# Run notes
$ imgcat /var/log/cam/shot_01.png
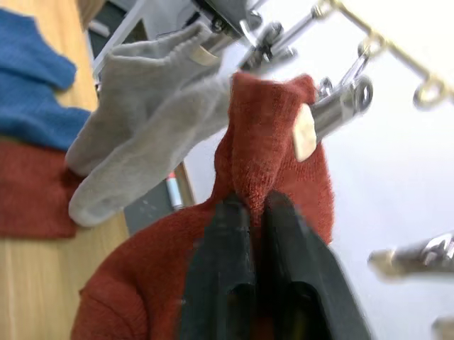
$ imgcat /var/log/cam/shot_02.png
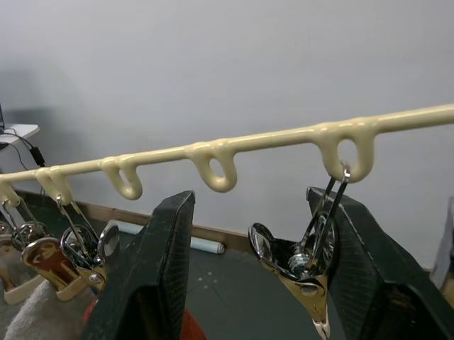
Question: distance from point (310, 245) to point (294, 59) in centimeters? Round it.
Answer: 72 cm

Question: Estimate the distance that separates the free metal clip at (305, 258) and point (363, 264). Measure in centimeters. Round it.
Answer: 3 cm

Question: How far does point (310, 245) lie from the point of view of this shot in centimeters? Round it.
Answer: 9 cm

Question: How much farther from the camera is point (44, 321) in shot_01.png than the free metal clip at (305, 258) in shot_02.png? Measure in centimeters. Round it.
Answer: 10 cm

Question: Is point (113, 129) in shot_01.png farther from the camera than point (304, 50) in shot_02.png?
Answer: no

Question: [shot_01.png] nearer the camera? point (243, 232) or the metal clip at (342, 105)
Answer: point (243, 232)

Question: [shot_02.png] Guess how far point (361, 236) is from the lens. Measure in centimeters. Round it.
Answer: 7 cm

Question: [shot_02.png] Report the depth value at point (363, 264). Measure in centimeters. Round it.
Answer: 7 cm

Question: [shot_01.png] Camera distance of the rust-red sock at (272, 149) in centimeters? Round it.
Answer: 8 cm

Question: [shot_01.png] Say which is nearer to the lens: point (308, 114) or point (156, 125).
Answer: point (308, 114)

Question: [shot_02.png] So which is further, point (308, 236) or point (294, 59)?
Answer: point (294, 59)

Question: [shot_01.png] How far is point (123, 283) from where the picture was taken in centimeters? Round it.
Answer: 10 cm

